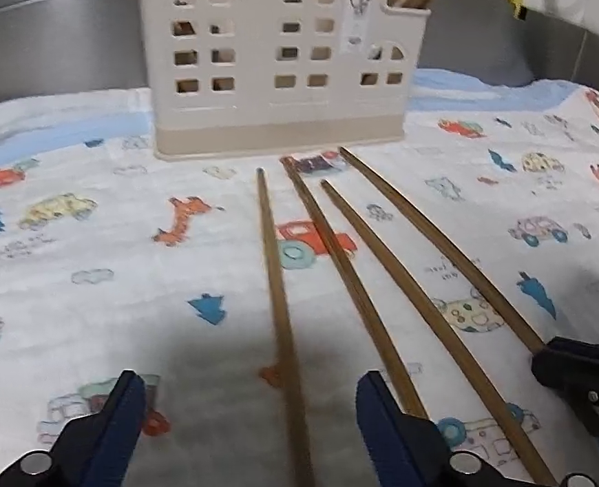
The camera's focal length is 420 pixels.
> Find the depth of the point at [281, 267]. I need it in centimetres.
21.0
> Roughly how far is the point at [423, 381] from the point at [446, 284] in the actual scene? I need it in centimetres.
6.2
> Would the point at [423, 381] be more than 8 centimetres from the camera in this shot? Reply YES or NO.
YES
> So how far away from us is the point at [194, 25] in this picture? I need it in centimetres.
22.0
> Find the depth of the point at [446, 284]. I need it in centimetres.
21.3
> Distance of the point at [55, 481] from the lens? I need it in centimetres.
6.0
